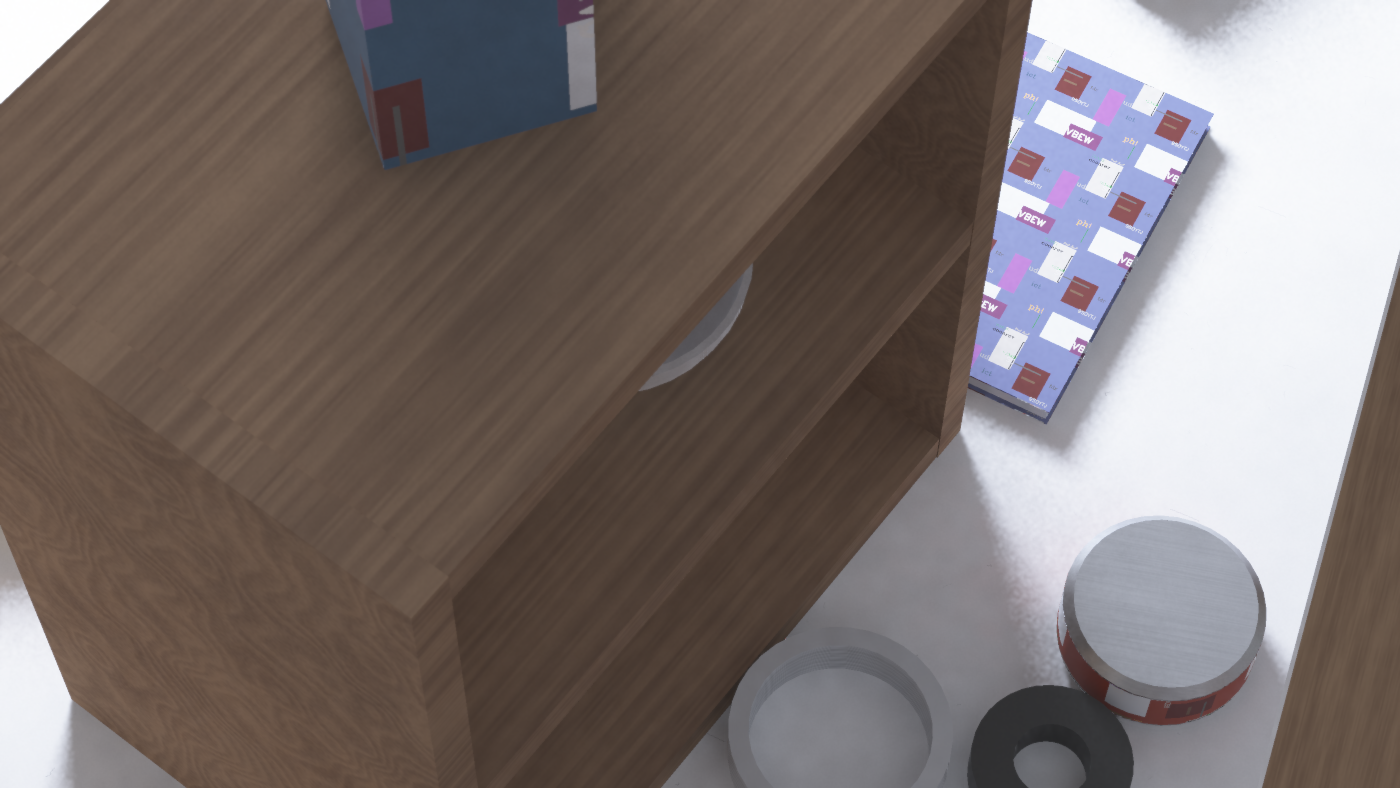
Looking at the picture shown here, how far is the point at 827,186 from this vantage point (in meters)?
1.262

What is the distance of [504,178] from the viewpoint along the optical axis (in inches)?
41.34

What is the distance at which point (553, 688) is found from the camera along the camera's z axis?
1.161 m

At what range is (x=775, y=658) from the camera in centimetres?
135.6

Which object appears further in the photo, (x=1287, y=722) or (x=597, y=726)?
(x=1287, y=722)

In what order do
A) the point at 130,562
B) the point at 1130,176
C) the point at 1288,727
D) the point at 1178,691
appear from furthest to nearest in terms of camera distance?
the point at 1288,727
the point at 1130,176
the point at 1178,691
the point at 130,562

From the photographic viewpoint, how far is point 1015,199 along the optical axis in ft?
4.853

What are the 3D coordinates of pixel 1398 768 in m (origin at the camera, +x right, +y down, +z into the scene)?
(0.466, 0.250, 2.175)

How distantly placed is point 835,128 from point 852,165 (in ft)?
0.680

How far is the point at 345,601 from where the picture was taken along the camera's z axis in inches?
39.62

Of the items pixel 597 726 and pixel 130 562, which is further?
pixel 597 726

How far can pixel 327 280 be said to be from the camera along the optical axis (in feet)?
3.384

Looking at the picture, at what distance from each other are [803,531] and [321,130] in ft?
1.313

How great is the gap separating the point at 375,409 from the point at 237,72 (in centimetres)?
13.5

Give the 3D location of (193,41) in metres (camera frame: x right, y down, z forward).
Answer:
(-0.167, -0.116, 1.074)

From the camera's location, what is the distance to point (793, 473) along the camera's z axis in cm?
140.5

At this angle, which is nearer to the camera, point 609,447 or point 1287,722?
point 609,447

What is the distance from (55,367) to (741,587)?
0.428 metres

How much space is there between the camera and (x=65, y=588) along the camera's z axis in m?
1.232

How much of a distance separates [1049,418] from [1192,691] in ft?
0.510

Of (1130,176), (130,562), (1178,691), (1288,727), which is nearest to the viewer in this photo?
(130,562)

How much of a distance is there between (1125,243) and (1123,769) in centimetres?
25.8

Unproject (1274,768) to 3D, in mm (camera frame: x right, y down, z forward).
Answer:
(383, 250, 2174)
